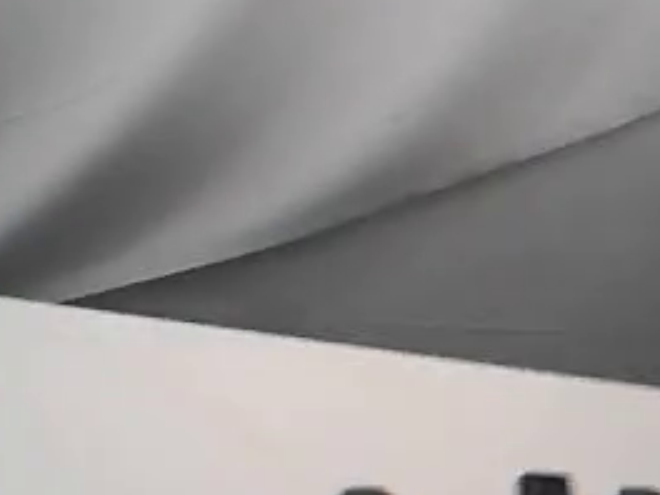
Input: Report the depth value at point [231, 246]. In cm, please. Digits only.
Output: 118.8
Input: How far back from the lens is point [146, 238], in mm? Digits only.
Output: 1229
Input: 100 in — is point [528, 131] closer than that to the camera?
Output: yep
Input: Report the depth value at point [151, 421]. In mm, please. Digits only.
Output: 809
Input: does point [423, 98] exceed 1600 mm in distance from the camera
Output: nope
